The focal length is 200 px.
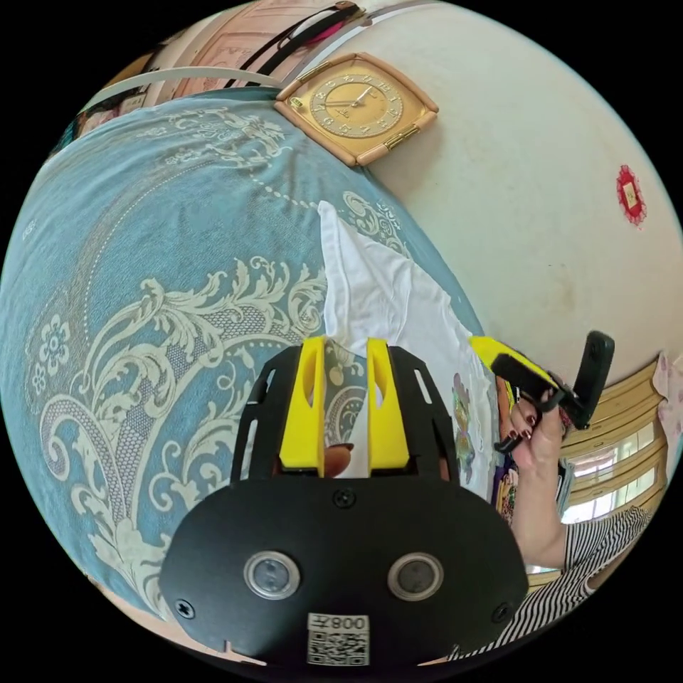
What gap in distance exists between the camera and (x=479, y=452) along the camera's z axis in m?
0.47

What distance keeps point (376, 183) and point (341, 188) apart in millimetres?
273

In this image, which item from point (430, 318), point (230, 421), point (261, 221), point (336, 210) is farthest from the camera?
point (430, 318)

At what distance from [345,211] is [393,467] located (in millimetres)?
443

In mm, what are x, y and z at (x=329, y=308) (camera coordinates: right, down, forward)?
(-19, -51, 250)

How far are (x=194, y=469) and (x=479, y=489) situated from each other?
697mm

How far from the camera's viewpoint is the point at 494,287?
2.512 ft

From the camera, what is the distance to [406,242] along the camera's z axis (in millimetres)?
521

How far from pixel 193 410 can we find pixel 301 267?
0.20 metres

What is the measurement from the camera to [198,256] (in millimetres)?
153

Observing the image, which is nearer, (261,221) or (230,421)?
(230,421)

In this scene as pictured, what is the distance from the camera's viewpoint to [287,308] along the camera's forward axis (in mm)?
209

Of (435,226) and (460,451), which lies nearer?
(460,451)

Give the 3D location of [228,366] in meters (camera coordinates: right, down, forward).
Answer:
(-0.098, 0.015, 0.151)

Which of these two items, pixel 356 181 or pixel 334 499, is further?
pixel 356 181

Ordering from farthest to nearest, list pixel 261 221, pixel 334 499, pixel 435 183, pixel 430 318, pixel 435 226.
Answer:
pixel 435 226, pixel 435 183, pixel 430 318, pixel 261 221, pixel 334 499

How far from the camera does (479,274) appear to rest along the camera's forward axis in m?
0.75

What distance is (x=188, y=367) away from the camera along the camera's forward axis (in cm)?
12.8

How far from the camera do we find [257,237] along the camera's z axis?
8.10 inches

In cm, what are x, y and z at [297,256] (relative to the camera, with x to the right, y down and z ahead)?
(-6.2, -11.9, 24.0)

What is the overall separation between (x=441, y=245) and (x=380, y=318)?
66.0 cm

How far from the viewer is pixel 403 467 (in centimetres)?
6.1

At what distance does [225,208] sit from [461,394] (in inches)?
24.14
